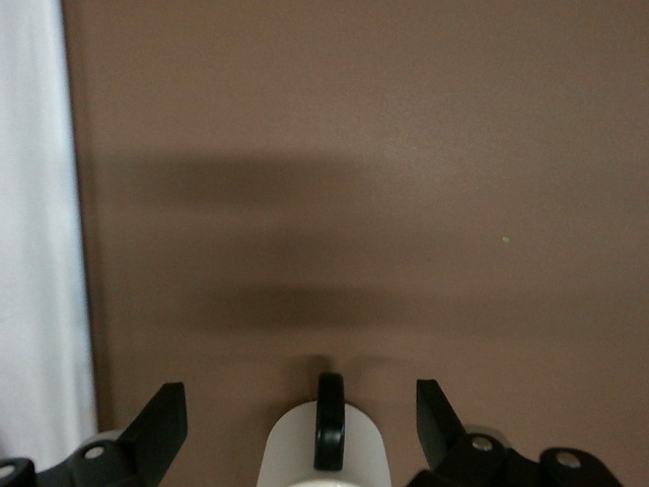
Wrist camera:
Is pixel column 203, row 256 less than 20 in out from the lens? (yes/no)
Yes
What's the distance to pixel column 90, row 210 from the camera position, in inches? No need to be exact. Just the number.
11
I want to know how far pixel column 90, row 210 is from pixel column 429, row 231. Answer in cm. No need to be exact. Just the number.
23
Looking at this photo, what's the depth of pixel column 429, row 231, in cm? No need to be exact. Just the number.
27
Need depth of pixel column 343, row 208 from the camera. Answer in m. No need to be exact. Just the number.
0.27
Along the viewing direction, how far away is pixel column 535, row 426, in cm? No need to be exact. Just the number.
29
